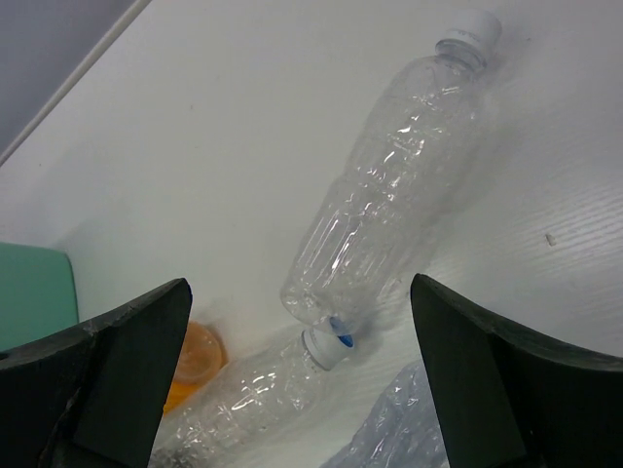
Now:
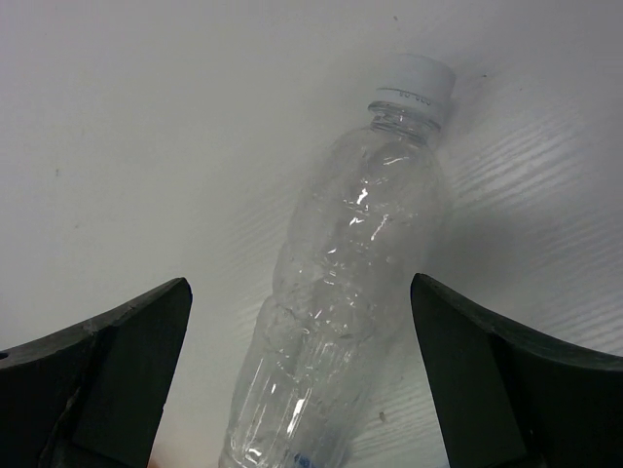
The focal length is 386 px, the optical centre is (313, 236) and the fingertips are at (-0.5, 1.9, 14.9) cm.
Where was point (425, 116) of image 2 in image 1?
[475, 50]
